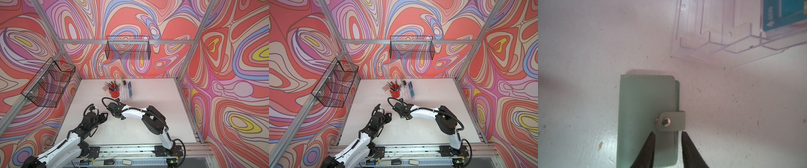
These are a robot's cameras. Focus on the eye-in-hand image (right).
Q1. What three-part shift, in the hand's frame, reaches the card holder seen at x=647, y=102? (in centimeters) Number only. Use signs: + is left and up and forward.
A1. [2.3, 1.7, 3.2]

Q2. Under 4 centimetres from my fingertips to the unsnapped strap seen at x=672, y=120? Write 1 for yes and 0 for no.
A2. 1

